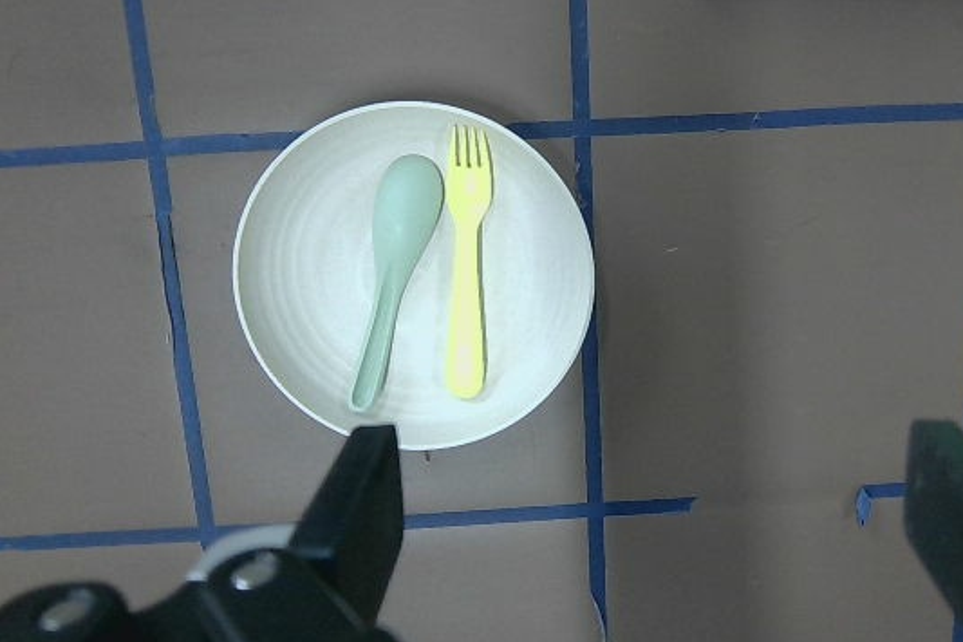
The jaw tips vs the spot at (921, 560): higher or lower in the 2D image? higher
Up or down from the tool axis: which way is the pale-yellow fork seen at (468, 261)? down
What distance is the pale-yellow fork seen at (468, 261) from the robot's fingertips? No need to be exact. 33 cm
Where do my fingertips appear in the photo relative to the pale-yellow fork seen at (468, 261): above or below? below
